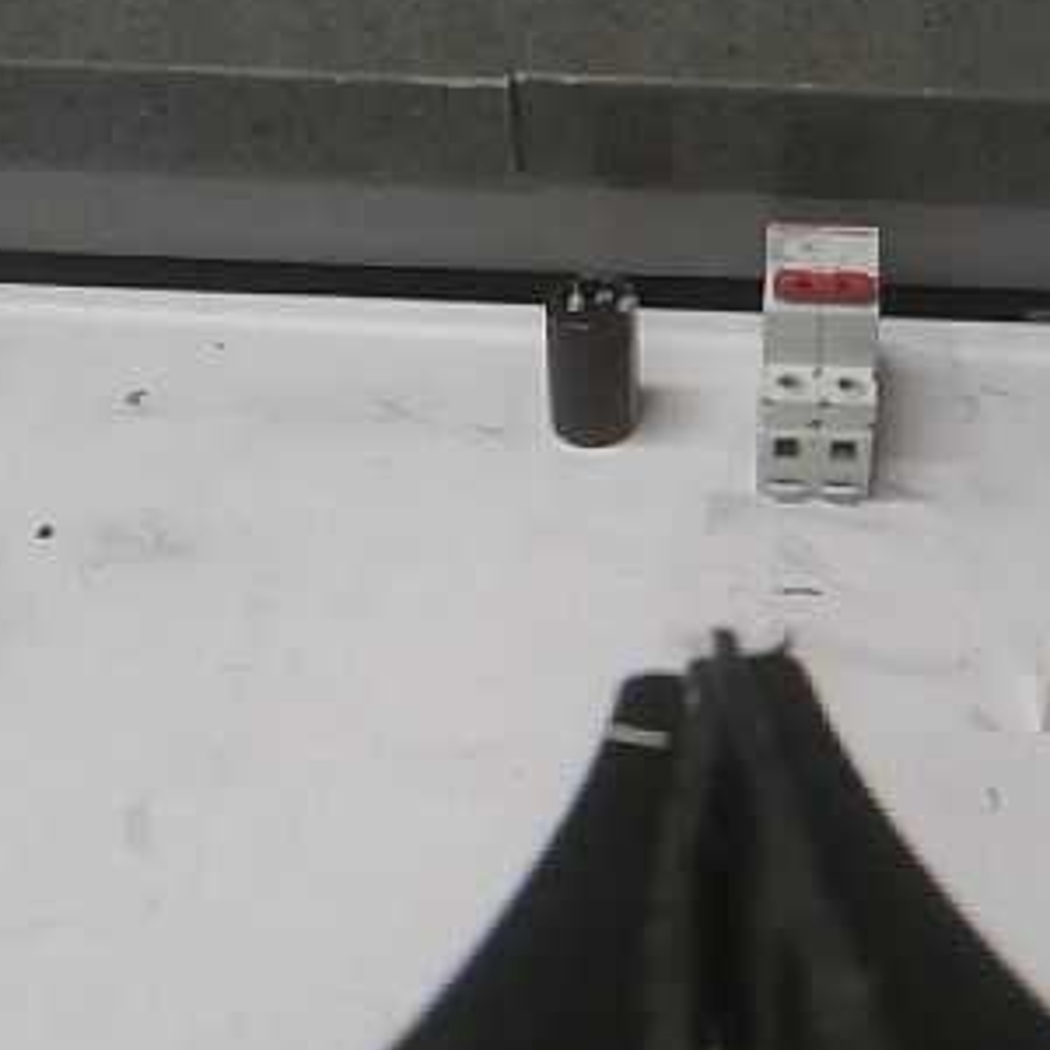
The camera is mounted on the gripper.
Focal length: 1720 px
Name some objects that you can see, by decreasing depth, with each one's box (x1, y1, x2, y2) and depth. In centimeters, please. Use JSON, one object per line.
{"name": "black cylinder", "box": [542, 276, 640, 448], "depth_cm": 53.6}
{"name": "white circuit breaker", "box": [756, 224, 882, 504], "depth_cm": 52.4}

